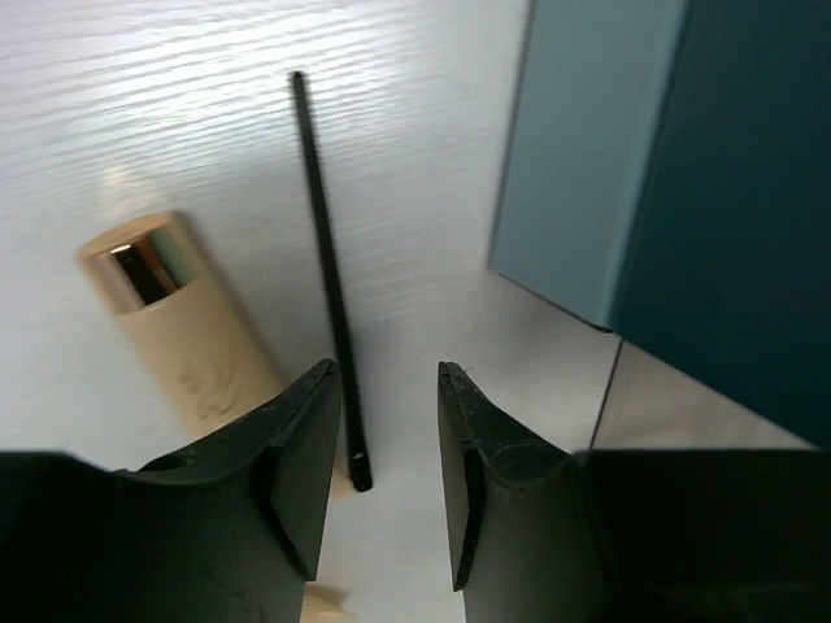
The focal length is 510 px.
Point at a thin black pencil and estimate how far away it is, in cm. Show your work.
Position in the image: (356, 440)
Endpoints: (300, 72), (363, 491)
Apparent size = √((363 − 300)² + (491 − 72)²) = 424 px
Real size ≈ 17.7 cm
Distance from the camera = focal length × real size ÷ apparent size = 510 × 17.7 ÷ 424 = 21.3 cm
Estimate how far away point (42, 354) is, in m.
0.185
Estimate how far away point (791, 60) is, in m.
0.096
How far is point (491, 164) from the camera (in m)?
0.206
